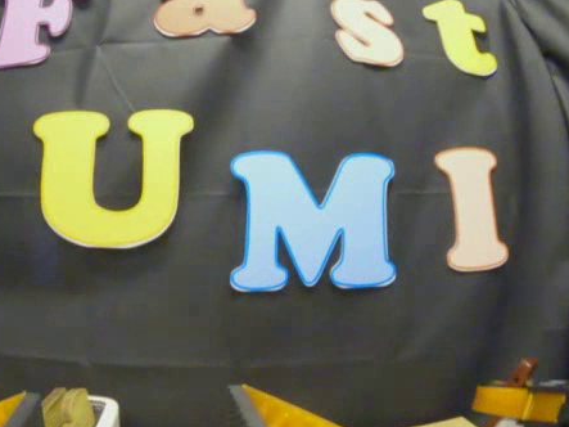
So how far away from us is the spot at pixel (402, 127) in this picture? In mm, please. Approx. 975 mm.
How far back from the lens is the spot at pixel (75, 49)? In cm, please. Approx. 89 cm.
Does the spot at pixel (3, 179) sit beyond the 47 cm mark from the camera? Yes.
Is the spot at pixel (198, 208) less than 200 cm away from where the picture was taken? Yes.
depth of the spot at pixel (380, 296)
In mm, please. Approx. 916 mm.
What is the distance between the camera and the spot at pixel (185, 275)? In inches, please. Approx. 34 in.
